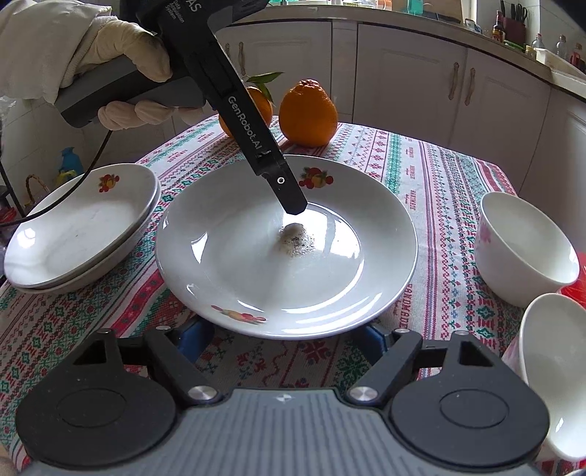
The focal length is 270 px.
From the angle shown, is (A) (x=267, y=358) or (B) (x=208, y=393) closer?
(B) (x=208, y=393)

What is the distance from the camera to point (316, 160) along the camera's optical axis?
0.221m

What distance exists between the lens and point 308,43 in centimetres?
74.3

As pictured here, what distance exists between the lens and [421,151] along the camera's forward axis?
36.6 cm

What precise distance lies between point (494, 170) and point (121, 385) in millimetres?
513

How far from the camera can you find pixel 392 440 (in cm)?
4.1

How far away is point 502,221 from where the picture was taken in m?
0.189

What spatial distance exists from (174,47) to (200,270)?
5.75 inches

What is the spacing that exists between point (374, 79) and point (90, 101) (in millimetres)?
910

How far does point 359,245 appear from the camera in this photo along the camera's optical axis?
182mm

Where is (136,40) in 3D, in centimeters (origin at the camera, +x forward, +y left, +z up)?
(11.5, 9.4, 13.4)

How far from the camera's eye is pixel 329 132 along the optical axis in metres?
0.335

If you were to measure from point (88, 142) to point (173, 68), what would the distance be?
6.027ft

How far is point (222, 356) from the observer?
150 millimetres

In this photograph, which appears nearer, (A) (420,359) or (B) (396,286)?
(A) (420,359)

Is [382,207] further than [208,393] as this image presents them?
Yes

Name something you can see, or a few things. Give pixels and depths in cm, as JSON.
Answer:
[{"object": "plate", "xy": [227, 264], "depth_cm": 17.3}]

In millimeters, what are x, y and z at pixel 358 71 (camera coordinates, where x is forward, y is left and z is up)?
(767, -256, 618)
